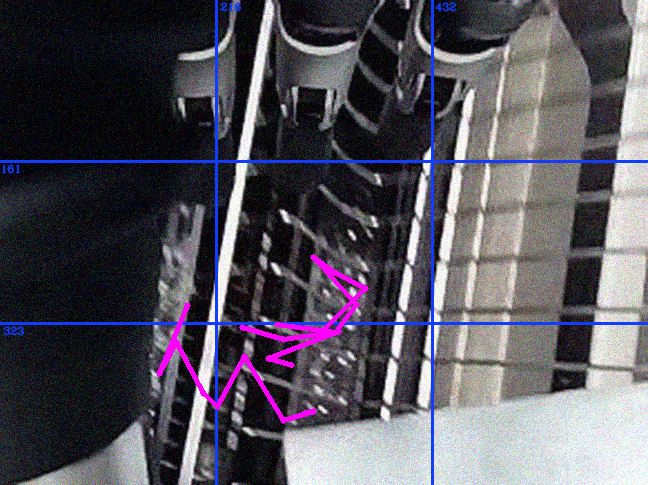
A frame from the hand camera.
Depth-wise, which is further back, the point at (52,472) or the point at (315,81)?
The point at (315,81).

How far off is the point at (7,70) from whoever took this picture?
Around 1.9 in.

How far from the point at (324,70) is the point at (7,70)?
Around 4.4 in.

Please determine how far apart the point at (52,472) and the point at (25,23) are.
Around 1.5 in.

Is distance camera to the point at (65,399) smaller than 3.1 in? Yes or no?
Yes.

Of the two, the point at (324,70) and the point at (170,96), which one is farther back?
The point at (324,70).

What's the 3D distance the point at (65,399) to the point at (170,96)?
Around 1.1 in.

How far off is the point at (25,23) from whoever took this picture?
Around 1.9 in.

